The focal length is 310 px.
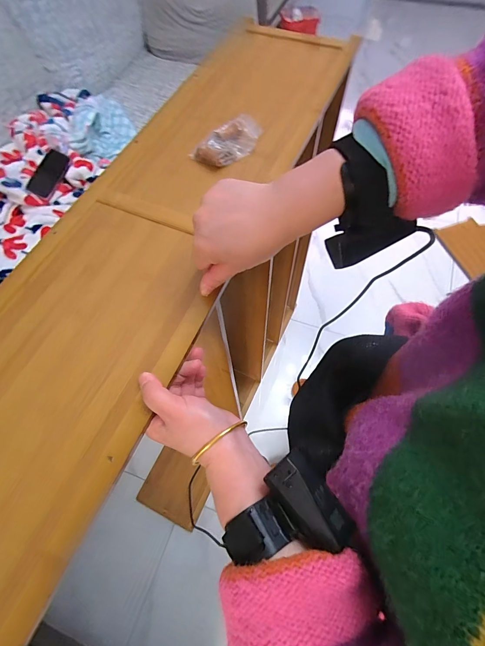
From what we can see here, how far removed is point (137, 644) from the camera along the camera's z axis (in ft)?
2.75

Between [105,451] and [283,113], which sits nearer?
[105,451]

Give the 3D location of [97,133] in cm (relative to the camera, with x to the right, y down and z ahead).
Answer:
(-56.3, -73.3, 121.8)

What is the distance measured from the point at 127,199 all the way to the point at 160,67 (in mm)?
1488

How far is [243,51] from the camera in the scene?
0.55 metres

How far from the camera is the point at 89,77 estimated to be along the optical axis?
130.4 centimetres

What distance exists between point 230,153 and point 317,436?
1.236ft

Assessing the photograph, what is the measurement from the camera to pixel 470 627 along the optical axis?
136 mm

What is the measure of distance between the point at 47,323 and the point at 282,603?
12.82 inches

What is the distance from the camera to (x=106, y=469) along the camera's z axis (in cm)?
26.4

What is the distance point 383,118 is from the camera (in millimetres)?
205

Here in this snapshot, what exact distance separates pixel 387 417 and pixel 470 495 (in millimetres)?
95

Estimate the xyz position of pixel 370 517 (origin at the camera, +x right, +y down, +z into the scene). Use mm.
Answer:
(87, 132, 213)

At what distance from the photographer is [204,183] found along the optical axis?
415mm

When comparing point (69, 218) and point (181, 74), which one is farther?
point (181, 74)

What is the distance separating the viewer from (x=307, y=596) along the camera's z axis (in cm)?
19.6

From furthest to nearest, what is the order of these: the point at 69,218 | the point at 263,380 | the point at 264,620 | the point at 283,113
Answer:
1. the point at 263,380
2. the point at 283,113
3. the point at 69,218
4. the point at 264,620

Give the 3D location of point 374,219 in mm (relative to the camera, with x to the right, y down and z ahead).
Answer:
(107, -85, 256)

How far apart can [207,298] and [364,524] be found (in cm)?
23.8

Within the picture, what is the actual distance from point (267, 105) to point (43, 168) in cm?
84.4

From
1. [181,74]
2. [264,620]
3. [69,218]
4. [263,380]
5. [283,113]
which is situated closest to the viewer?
[264,620]

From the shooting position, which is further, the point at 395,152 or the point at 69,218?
the point at 69,218

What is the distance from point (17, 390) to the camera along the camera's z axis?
304 millimetres
